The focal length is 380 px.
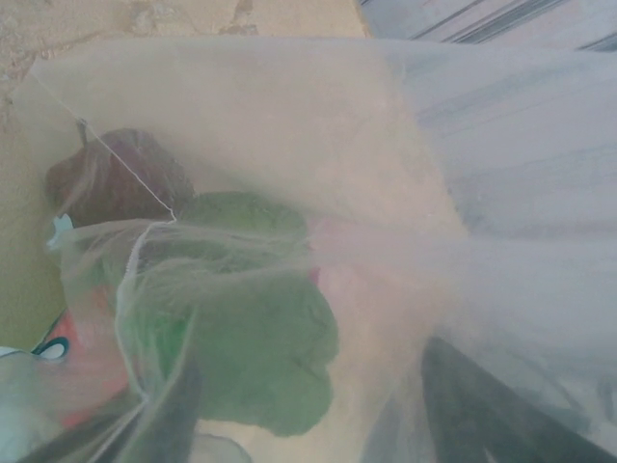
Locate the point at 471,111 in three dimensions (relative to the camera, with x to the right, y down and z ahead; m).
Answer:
(0.223, -0.157, 0.498)

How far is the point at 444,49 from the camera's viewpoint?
473 mm

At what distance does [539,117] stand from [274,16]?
0.338 meters

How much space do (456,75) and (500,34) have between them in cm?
6.8

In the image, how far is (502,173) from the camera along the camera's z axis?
52.2 centimetres

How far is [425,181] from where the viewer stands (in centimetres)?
48.6

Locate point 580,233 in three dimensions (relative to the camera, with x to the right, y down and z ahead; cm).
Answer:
(37.7, 0.7, 50.7)

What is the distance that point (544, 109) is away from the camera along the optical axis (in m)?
0.447

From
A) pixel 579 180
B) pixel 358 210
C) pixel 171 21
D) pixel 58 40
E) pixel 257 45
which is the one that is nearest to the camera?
pixel 58 40

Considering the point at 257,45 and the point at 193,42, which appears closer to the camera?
the point at 193,42

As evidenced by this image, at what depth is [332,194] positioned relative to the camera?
38.4cm

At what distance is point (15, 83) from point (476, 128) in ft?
1.637

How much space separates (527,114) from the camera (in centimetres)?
46.0

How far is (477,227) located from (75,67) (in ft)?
1.759

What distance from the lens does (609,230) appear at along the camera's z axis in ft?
1.580

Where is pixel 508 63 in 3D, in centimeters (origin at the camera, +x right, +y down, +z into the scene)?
(24.2, -19.6, 44.1)

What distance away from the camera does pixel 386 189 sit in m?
0.434

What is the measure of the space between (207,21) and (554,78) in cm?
38.3

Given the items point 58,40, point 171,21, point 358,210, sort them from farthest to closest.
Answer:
point 358,210
point 171,21
point 58,40

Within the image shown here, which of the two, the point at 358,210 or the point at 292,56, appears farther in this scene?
the point at 358,210

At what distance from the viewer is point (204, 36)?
0.297 meters

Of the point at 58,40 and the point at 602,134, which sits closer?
the point at 58,40

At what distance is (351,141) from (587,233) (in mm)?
358
